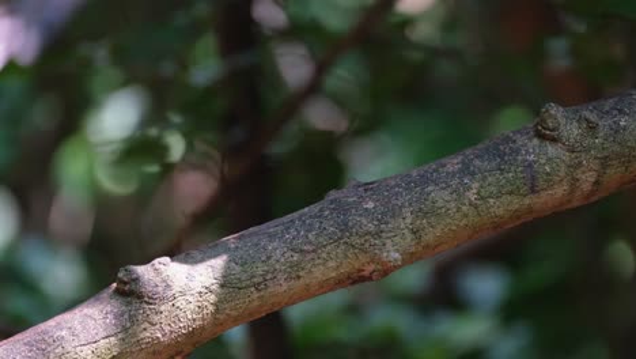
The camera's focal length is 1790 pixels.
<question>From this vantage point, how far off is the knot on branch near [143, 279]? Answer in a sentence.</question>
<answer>The camera is 68.5 centimetres from the knot on branch near [143, 279].</answer>
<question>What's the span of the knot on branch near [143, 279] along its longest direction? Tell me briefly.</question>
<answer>2.4 centimetres or so.</answer>
